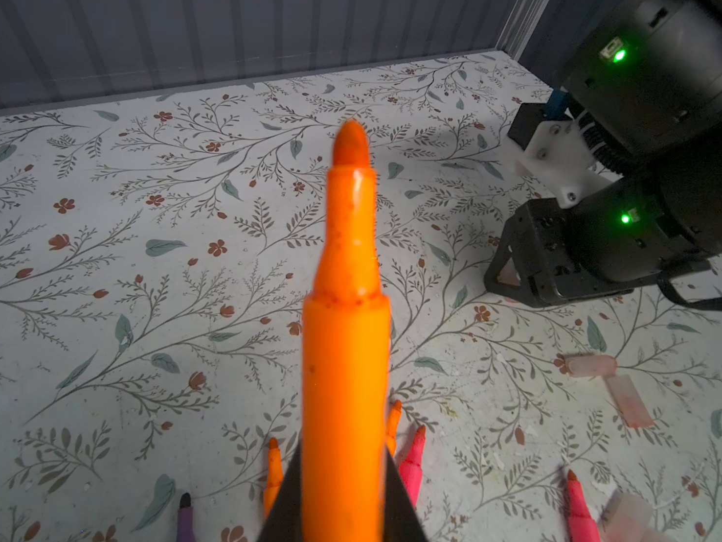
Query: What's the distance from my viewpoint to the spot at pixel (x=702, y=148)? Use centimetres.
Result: The camera is 16.4 centimetres from the spot at pixel (x=702, y=148).
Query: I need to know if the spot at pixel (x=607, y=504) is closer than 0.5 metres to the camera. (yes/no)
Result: yes
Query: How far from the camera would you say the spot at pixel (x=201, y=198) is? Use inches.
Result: Roughly 12.3 inches from the viewpoint.
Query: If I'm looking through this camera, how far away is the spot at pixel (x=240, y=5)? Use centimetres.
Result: Somewhere near 40.2 centimetres.
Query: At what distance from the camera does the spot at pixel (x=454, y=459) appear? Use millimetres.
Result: About 235 millimetres from the camera.
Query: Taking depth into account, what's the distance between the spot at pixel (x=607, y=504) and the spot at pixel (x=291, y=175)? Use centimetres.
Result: Around 36.5 centimetres.
